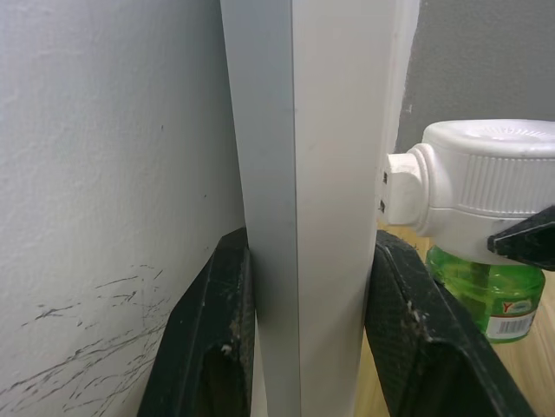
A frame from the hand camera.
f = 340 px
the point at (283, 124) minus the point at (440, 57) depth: -0.472 m
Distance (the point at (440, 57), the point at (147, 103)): 0.574 m
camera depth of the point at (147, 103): 0.085 m
